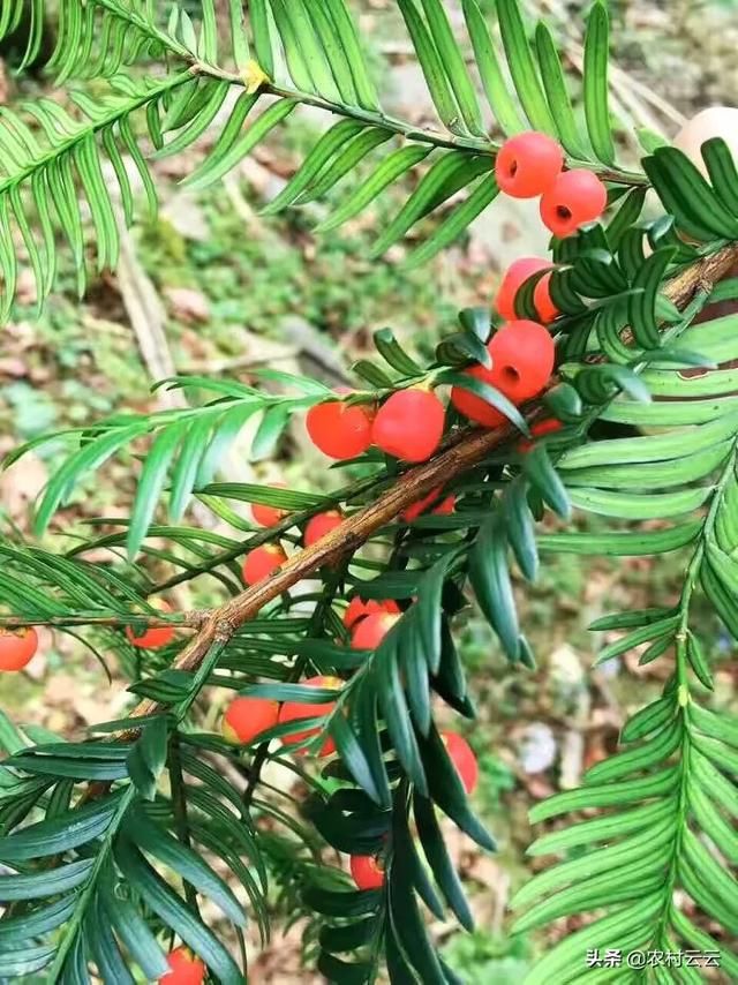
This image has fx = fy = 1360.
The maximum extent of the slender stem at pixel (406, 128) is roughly 0.068 m.
